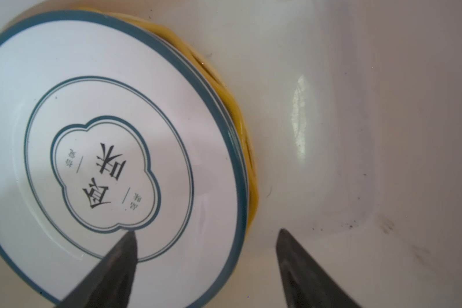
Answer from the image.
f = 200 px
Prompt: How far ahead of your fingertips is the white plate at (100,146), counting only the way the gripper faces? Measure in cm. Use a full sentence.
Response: For the fingertips to be even with the white plate, the arm must advance 4.4 cm.

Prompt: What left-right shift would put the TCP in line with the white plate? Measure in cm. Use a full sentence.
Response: Measured sideways from the fingers, the position of the white plate is 6.4 cm left.

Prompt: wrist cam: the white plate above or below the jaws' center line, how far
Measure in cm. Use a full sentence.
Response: Looking through the wrist camera, the vertical separation between the gripper's forward line and the white plate is 2.4 cm up.

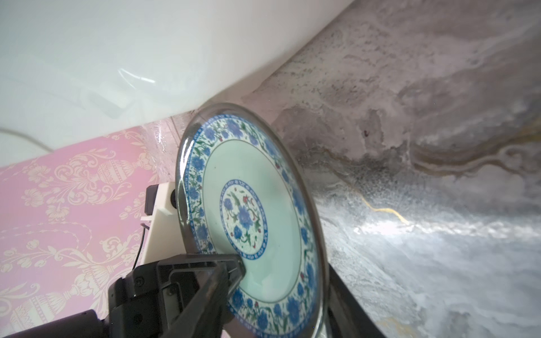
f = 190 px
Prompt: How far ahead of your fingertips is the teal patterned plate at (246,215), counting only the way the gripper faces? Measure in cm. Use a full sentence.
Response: For the fingertips to be even with the teal patterned plate, the arm must advance 4.1 cm.

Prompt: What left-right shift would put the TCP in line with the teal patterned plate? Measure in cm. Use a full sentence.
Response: Measured sideways from the fingers, the position of the teal patterned plate is 1.6 cm left.

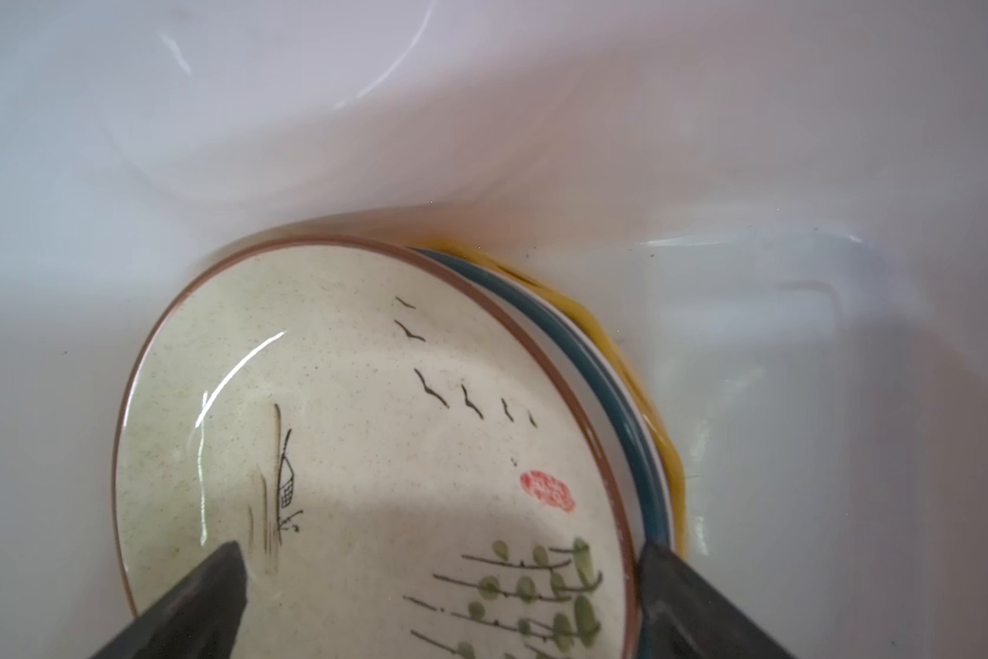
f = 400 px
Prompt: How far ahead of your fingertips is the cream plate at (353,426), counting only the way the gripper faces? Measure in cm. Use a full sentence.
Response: For the fingertips to be even with the cream plate at (353,426), the arm must advance 5.0 cm.

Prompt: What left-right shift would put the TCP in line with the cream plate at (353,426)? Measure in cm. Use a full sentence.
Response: Measured sideways from the fingers, the position of the cream plate at (353,426) is 2.8 cm left.

